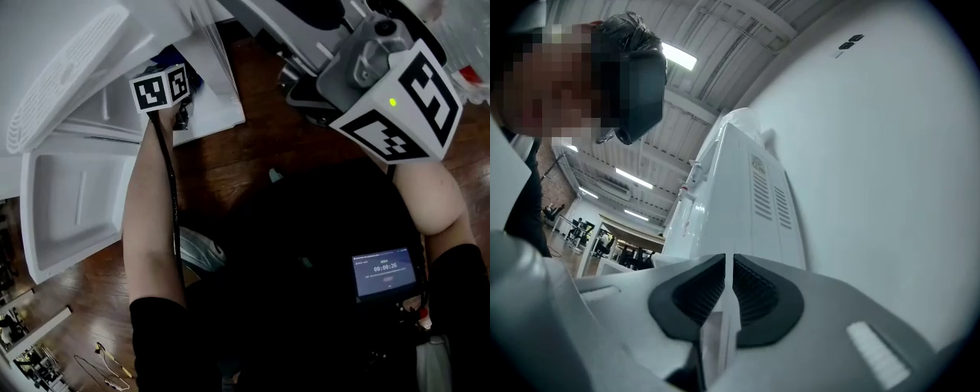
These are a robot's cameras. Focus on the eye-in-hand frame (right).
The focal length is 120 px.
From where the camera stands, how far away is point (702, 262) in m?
0.09

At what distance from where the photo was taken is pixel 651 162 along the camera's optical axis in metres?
2.84

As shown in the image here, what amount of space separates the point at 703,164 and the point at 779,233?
279 millimetres

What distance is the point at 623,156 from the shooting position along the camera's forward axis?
8.452 feet

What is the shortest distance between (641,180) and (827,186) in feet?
12.22

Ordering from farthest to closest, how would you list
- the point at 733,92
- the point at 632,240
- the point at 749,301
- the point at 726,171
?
the point at 733,92 > the point at 632,240 > the point at 726,171 > the point at 749,301

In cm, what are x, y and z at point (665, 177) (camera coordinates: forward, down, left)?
(329.1, -55.7, 208.2)

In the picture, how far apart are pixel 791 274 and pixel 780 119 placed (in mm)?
788

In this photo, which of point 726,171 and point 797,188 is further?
point 797,188

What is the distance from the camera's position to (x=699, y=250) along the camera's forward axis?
12.5 centimetres

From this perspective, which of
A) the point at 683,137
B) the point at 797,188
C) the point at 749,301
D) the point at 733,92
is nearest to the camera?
the point at 749,301

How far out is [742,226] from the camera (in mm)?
178

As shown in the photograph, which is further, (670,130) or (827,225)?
(670,130)

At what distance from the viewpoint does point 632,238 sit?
1.11 meters

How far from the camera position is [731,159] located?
246mm

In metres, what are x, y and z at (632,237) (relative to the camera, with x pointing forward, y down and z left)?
(1.062, 0.456, 1.130)

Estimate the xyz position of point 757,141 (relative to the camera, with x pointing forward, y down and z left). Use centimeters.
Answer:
(46.8, -22.3, -9.2)

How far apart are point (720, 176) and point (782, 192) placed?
210 mm

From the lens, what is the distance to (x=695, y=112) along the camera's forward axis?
172.7cm

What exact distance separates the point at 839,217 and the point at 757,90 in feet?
6.59

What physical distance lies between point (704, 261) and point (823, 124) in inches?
21.91

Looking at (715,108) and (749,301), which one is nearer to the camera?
(749,301)

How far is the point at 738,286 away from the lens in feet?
0.31
